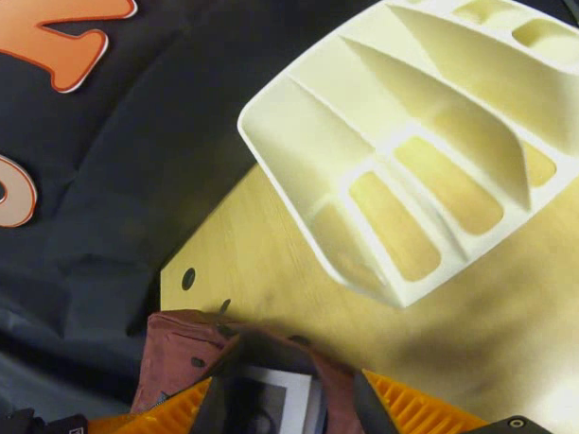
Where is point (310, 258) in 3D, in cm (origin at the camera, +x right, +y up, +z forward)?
(2.9, -6.2, 40.0)

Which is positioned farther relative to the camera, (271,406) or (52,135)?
(52,135)

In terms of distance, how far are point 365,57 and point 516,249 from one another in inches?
10.73

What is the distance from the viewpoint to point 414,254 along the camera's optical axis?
0.959 ft

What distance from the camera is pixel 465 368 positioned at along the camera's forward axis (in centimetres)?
20.1

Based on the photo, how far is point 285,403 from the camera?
0.849ft

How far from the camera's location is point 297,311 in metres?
0.37

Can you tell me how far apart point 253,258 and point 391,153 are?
0.929 ft

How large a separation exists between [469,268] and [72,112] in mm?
563

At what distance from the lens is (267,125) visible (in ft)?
1.08

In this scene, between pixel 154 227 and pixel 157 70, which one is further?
pixel 154 227

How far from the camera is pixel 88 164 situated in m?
0.44

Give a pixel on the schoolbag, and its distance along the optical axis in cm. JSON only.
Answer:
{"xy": [180, 350], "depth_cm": 35.1}

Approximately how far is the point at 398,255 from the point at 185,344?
292 millimetres

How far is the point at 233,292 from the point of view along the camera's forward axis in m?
0.48

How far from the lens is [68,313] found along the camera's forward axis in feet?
1.97

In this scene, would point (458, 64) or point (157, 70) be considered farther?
point (157, 70)

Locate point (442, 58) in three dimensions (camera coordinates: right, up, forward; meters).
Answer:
(0.181, 0.220, 0.279)
